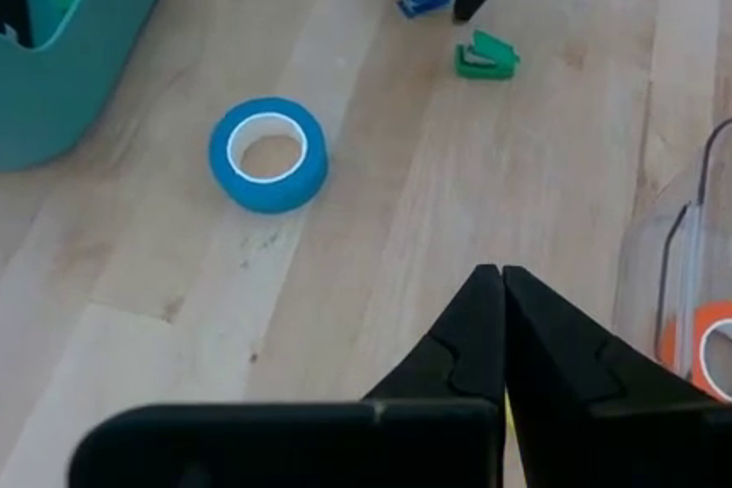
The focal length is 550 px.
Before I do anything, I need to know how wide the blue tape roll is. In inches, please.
Roughly 2.4 inches.
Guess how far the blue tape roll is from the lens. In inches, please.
Roughly 12.1 inches.
